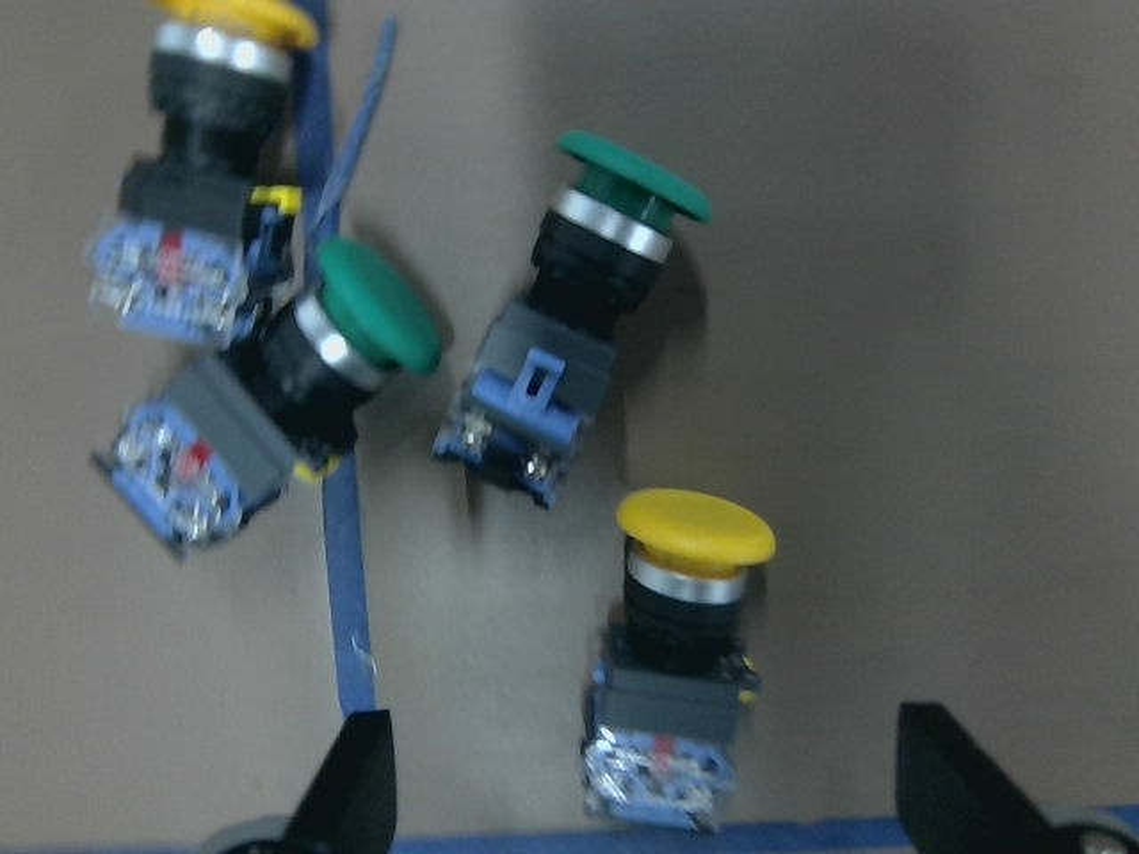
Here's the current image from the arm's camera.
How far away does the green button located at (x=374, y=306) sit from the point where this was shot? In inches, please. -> 7.0
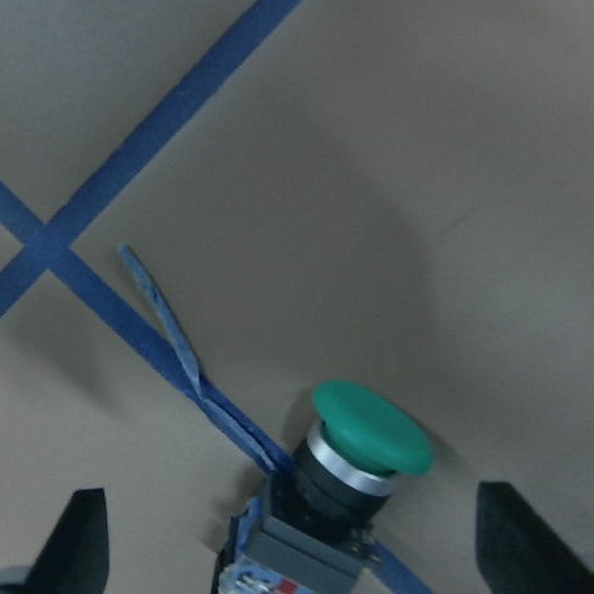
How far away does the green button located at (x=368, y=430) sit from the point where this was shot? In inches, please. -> 6.8
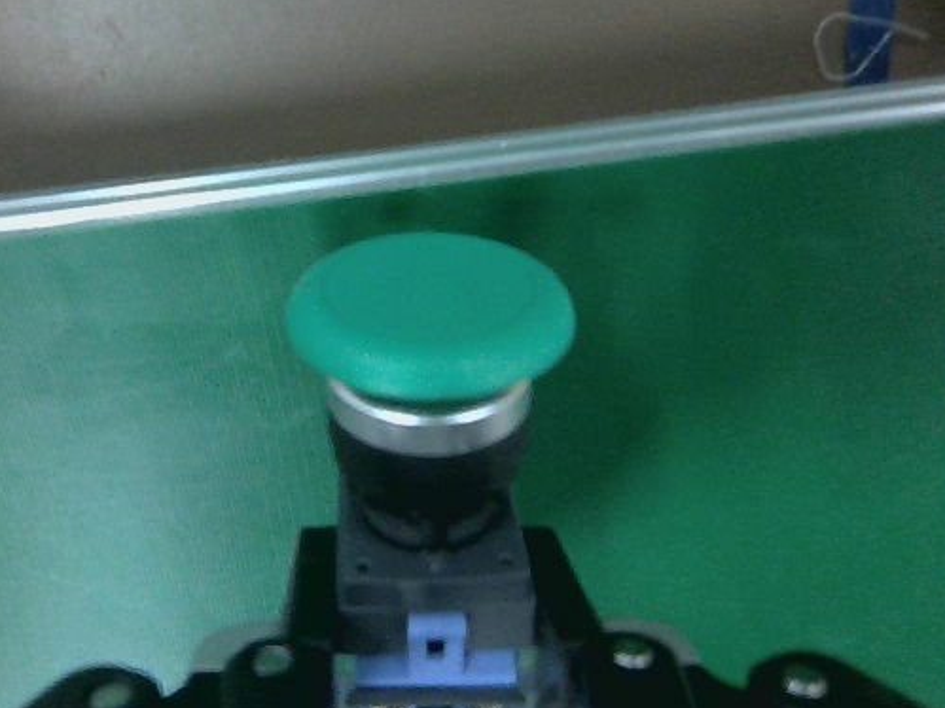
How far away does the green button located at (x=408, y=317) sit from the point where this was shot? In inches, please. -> 5.2
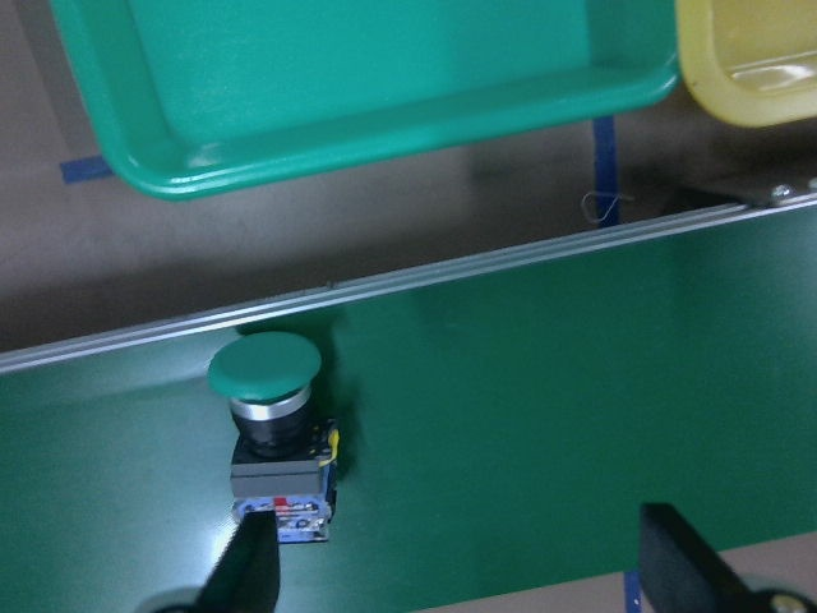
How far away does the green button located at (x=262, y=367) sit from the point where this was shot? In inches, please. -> 8.3
